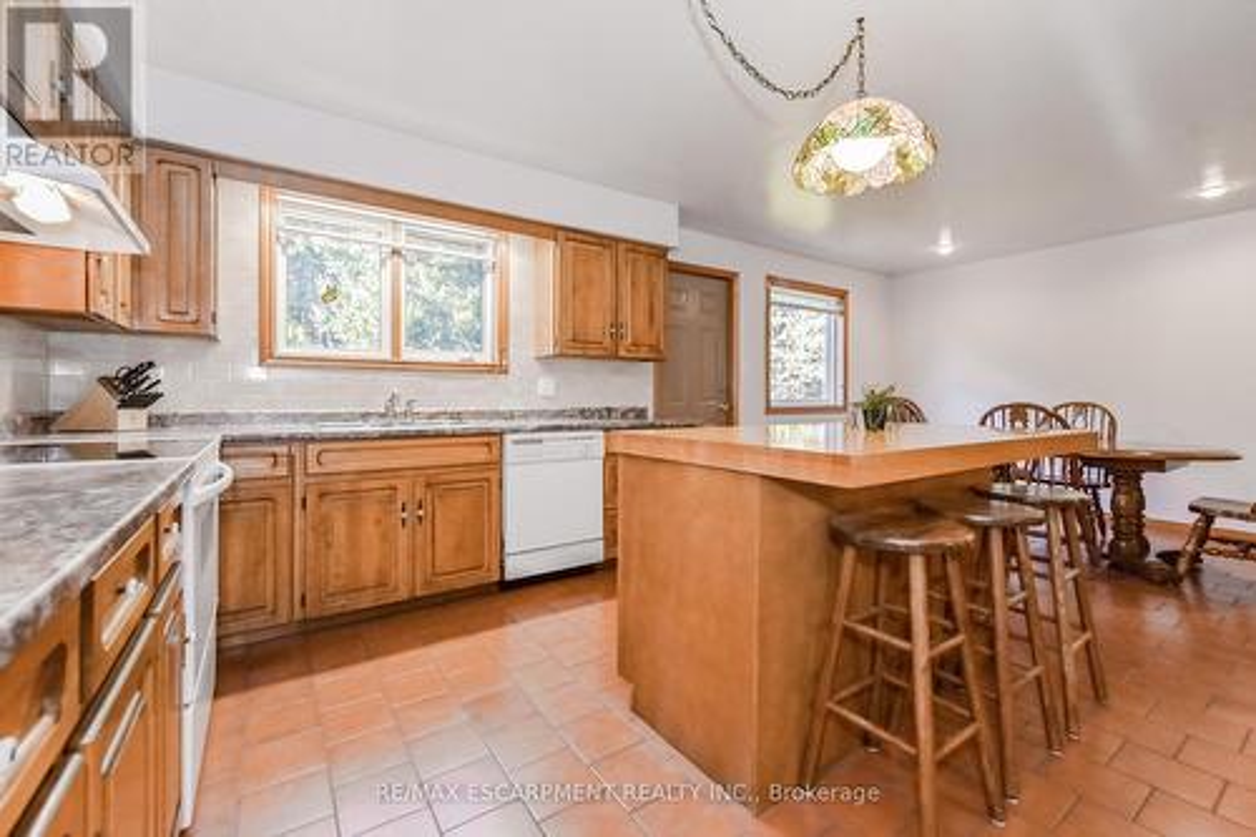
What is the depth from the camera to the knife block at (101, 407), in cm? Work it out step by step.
Opposite edges: (55, 421), (149, 420)
True span across the line of sight: about 36.8 cm
Span in the image = sqrt((149 - 55)^2 + (421 - 420)^2) = 94 px
Focal length: about 560 px
Depth = focal length * true span / span in the image = 560 * 36.8 / 94 = 219.2 cm
